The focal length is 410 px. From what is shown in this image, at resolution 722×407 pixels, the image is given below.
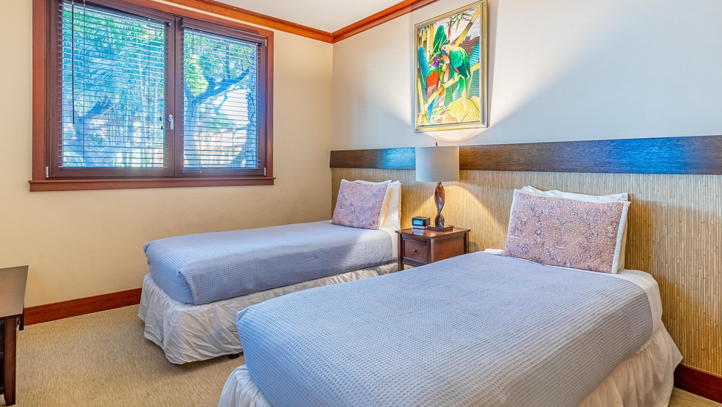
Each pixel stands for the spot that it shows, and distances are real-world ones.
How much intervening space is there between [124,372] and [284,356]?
4.80 ft

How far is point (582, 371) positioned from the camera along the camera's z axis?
1350 millimetres

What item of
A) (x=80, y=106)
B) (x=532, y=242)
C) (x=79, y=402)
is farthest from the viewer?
(x=80, y=106)

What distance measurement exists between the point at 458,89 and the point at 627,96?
1.15 metres

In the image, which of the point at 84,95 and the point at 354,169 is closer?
the point at 84,95

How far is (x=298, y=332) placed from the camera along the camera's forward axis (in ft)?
4.43

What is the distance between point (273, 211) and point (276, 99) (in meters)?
1.10

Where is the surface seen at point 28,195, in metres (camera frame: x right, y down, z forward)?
(-2.30, -0.06, 2.79)

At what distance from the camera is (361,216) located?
3.40m

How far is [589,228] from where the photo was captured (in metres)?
2.16

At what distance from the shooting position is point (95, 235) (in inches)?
121

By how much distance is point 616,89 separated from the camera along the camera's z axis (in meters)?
2.31

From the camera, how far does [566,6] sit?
98.3 inches

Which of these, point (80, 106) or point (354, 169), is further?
point (354, 169)

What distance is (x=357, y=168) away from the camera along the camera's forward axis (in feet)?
13.3

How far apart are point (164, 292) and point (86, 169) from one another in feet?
4.09

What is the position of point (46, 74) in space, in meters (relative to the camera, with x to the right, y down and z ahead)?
(-2.18, -0.89, 2.80)

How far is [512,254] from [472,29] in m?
1.66

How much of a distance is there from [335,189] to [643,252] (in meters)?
2.83

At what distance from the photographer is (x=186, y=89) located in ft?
11.3

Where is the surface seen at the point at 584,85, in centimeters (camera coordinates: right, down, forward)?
(132, -70, 244)

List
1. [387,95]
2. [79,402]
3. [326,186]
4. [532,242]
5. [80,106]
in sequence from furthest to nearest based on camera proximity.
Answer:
[326,186], [387,95], [80,106], [532,242], [79,402]

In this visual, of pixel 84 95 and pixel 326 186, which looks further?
pixel 326 186
